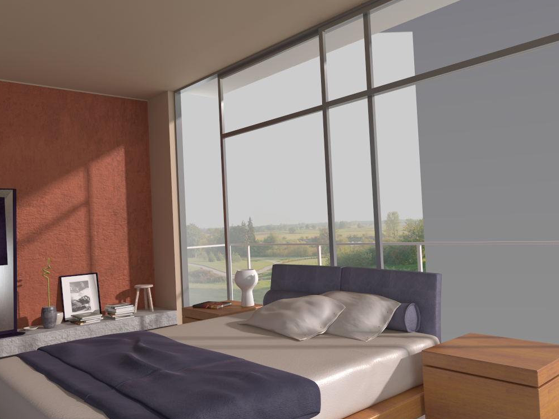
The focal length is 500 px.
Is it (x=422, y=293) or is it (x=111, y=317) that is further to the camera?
(x=111, y=317)

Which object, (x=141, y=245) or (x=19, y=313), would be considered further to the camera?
(x=141, y=245)

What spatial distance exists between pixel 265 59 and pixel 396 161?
19.4 m

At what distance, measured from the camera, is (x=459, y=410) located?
264 cm

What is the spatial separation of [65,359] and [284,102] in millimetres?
21713

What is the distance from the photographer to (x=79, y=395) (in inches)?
88.7

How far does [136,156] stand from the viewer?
22.5ft

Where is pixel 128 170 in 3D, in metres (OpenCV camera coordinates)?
(-2.04, -0.53, 6.76)

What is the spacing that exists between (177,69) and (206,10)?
5.32ft

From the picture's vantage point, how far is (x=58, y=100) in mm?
6200

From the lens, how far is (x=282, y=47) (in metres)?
5.08

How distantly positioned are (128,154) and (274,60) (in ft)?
8.21

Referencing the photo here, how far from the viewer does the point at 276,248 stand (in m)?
23.4

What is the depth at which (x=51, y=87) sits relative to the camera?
20.2 feet

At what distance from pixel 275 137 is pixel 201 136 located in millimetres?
3471

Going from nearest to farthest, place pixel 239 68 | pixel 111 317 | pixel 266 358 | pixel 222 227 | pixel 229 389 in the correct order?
pixel 229 389, pixel 266 358, pixel 239 68, pixel 111 317, pixel 222 227

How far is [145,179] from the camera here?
22.7 feet

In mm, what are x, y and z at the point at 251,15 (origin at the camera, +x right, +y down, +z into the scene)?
(-248, -1700, 4362)

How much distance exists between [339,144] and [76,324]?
62.9ft

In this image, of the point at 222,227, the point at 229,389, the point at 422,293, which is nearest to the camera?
the point at 229,389

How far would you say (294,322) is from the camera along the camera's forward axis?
3.34 m

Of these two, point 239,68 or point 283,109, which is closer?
point 239,68

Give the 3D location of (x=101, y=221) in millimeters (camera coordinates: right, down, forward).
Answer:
(-2309, 161, 6478)
